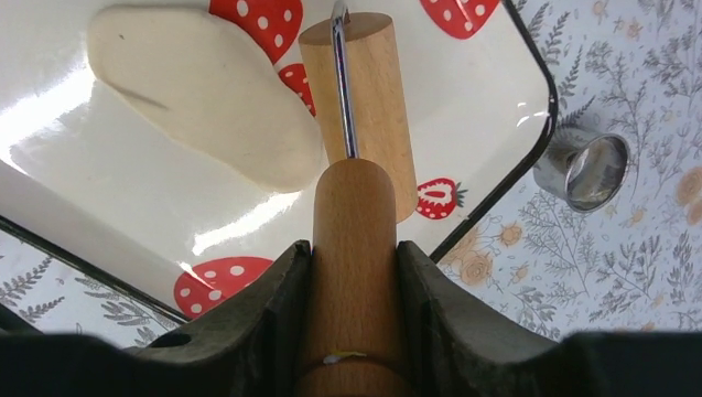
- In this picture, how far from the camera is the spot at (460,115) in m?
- 0.307 m
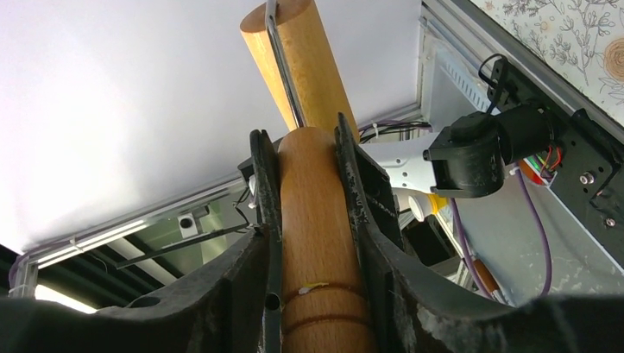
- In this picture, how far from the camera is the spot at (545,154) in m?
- 0.453 m
